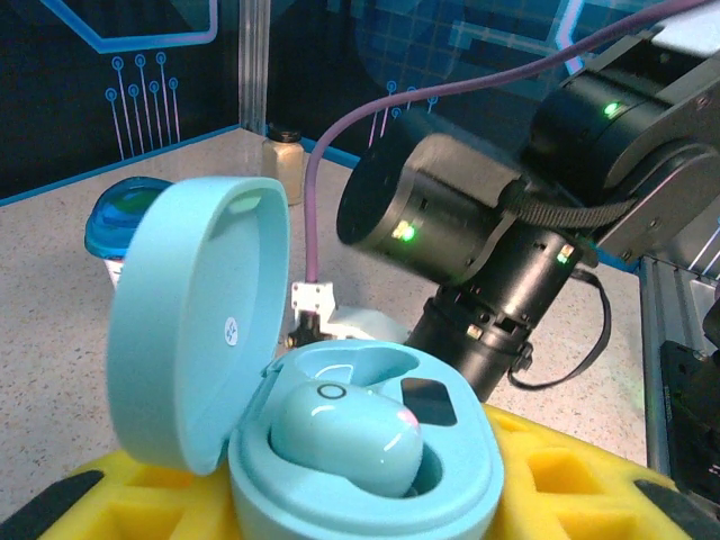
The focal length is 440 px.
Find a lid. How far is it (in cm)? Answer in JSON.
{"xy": [178, 280], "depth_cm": 5.1}
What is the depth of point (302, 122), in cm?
83.5
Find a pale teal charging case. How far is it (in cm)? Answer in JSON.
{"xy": [198, 385], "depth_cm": 6.7}
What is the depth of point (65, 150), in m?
0.581
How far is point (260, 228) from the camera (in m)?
0.089
